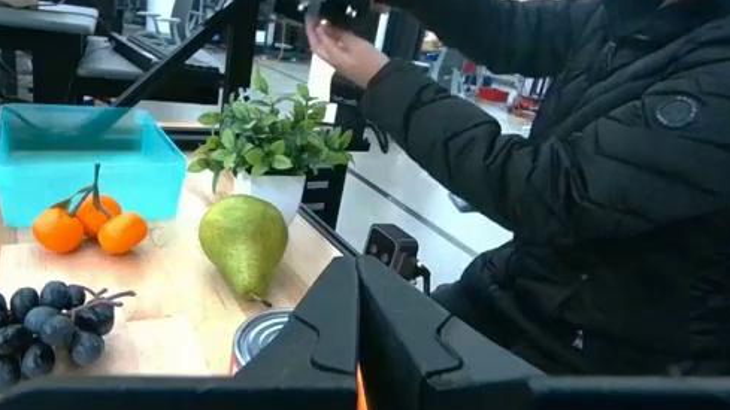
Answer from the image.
The displacement from the fingertips to the tuna can located at (259, 328) in the end-effector frame is 4.5 cm left, 13.9 cm down and 17.0 cm forward.
The dark jacket located at (633, 194) lies roughly 40.2 cm from the fingertips.
